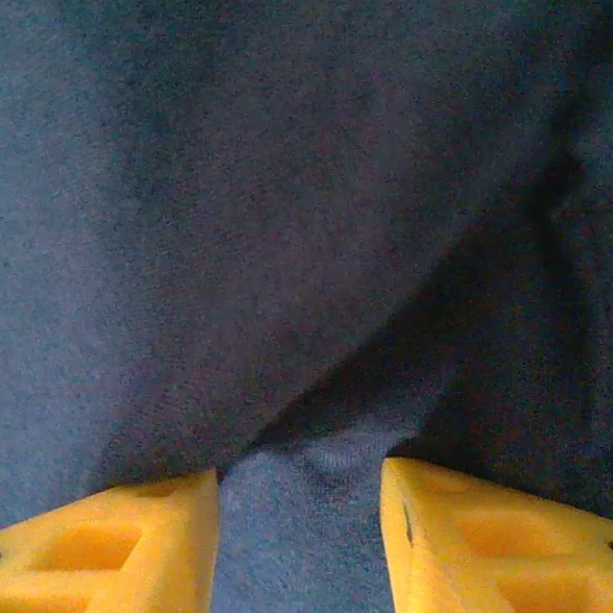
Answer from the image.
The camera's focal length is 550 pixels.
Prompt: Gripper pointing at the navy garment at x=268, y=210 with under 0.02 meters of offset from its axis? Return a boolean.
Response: False

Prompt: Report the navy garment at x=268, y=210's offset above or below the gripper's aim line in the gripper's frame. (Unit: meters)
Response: 0.046 meters up.

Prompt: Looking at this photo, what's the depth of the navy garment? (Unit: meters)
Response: 0.080 meters.

